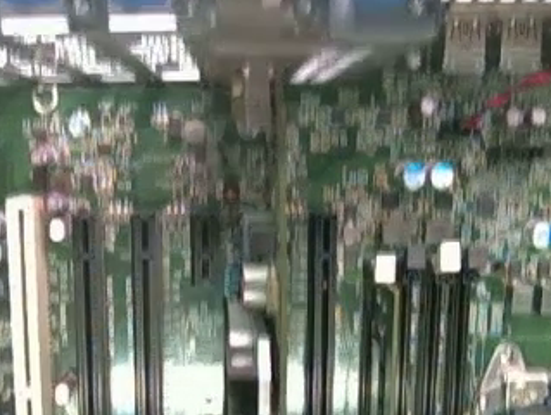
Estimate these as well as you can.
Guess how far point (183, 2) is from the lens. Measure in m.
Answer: 0.124
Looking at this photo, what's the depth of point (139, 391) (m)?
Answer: 0.239
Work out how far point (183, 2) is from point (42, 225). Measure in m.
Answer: 0.127
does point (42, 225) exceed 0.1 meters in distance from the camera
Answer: Yes
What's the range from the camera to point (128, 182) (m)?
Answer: 0.234
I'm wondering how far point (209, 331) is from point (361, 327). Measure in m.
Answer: 0.054
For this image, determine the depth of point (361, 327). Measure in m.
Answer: 0.243
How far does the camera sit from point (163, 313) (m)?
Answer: 0.238
